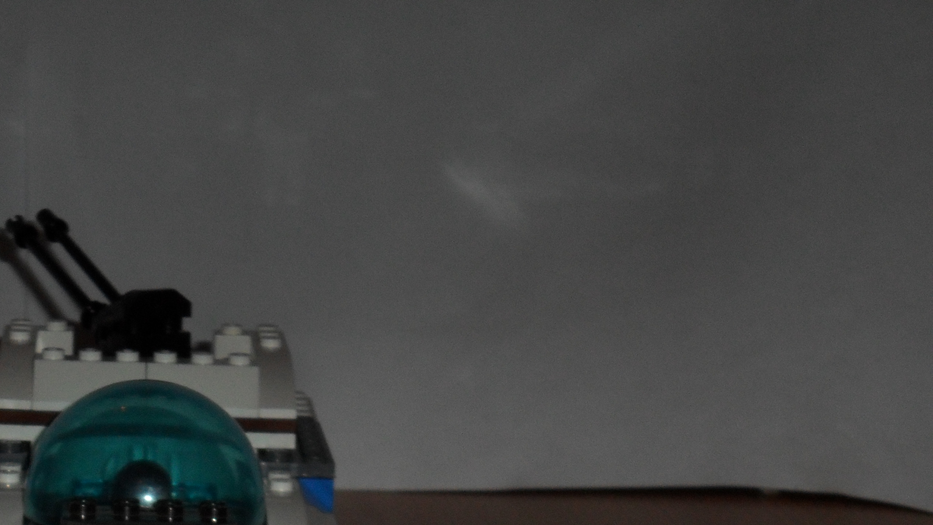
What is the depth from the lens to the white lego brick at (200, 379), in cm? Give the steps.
Edges: (144, 376), (258, 382)
Physical size across the line of sight ≈ 2.4 cm
Size in pixels = √((258 − 144)² + (382 − 376)²) = 114 px
Focal length ≈ 2870 px
Depth = focal length × physical size / size in pixels = 2870 × 2.4 / 114 = 60.4 cm
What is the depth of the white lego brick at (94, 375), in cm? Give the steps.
Edges: (33, 373), (146, 377)
Physical size across the line of sight ≈ 2.4 cm
Size in pixels = √((146 − 33)² + (377 − 373)²) = 113 px
Depth = focal length × physical size / size in pixels = 2870 × 2.4 / 113 = 61.0 cm
